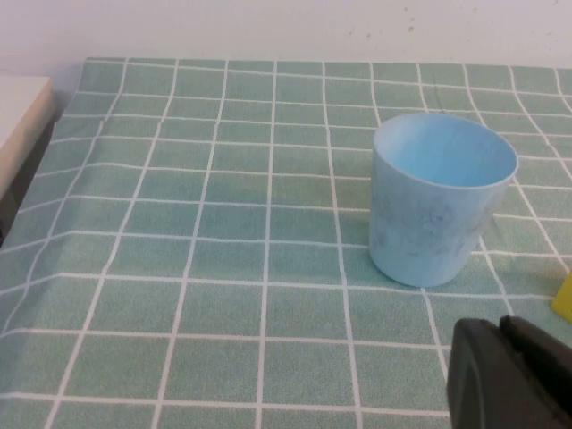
What's the span of the cup near (440, 210) along its longest direction?
(A) 22 centimetres
(B) 11 centimetres
Answer: B
width check, the cup near (440, 210) vs 3 centimetres: is it wider
(A) Yes
(B) No
Answer: A
